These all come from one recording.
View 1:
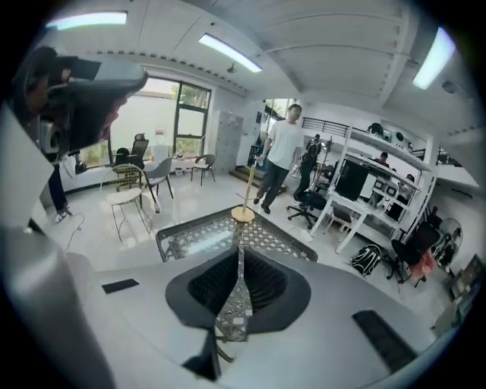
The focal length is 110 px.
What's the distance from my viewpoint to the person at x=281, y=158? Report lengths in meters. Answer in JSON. {"answer_m": 1.58}
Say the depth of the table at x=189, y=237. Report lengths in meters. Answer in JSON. {"answer_m": 0.50}
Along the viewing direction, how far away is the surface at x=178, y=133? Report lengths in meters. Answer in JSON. {"answer_m": 2.67}
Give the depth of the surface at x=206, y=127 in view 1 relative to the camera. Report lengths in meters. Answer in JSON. {"answer_m": 3.04}
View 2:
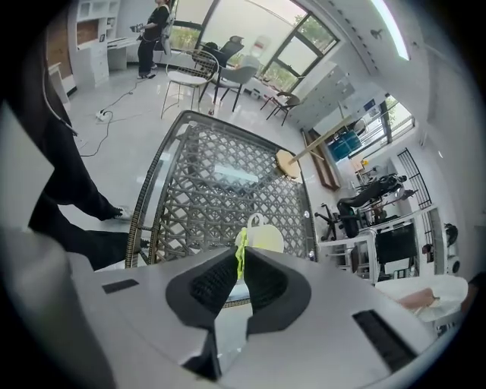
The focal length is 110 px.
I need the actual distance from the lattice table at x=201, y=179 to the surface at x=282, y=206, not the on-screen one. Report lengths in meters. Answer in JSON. {"answer_m": 0.29}
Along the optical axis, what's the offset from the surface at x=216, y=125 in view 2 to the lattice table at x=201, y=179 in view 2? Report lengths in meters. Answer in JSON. {"answer_m": -0.10}
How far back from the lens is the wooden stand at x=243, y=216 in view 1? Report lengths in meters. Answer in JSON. {"answer_m": 0.70}
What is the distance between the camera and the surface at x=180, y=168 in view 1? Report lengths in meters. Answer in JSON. {"answer_m": 2.70}
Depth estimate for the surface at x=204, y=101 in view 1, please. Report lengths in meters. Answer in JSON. {"answer_m": 2.69}
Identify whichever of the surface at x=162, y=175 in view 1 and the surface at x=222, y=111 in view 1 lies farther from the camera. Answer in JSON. {"answer": "surface at x=222, y=111 in view 1"}
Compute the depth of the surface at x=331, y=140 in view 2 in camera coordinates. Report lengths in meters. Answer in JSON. {"answer_m": 3.17}
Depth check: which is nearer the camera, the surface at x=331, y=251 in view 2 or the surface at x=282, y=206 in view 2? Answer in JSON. {"answer": "surface at x=282, y=206 in view 2"}
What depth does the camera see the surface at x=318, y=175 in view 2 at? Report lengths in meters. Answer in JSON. {"answer_m": 2.07}
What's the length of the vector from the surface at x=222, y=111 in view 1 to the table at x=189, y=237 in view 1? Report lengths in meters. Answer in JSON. {"answer_m": 3.06}
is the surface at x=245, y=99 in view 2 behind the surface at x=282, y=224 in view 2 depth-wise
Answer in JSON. {"answer": true}
